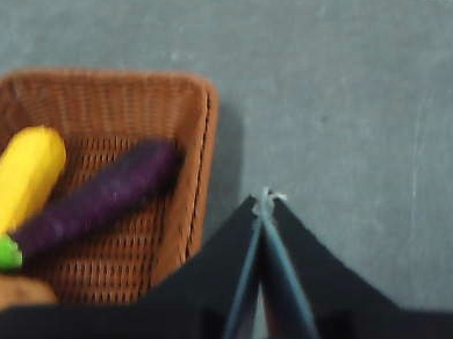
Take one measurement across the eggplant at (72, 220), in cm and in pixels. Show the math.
Actual span: about 15.4 cm
Edge pixels: (0, 270), (178, 149)
Span in pixels = sqrt((178 - 0)^2 + (270 - 149)^2) = 215 px
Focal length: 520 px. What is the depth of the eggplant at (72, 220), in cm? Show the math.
Distance from the camera = focal length * actual span / span in pixels = 520 * 15.4 / 215 = 37.2 cm
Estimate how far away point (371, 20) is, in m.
0.695
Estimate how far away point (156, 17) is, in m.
0.665
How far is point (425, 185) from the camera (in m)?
0.477
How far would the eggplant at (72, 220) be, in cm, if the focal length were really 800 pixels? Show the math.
Distance from the camera = focal length * actual span / span in pixels = 800 * 15.4 / 215 = 57.3 cm
